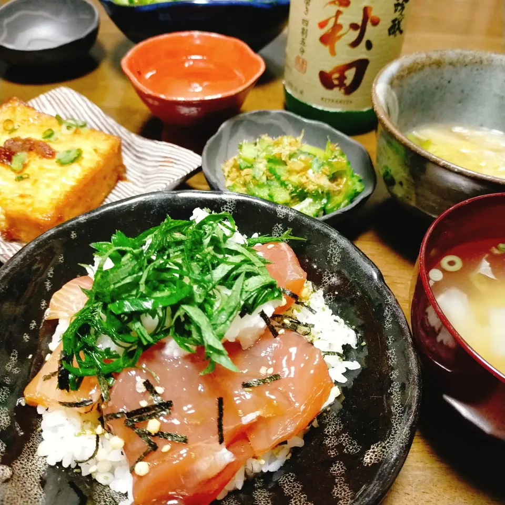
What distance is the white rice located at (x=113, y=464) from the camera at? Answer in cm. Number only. 28.3
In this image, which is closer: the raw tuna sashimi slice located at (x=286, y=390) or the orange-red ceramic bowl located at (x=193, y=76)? raw tuna sashimi slice
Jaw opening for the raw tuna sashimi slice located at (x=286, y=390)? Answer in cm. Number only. 4.6
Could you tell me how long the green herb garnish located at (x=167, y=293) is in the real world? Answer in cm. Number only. 10.2
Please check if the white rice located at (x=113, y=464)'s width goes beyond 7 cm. yes
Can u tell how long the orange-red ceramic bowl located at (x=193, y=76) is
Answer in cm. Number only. 9.6
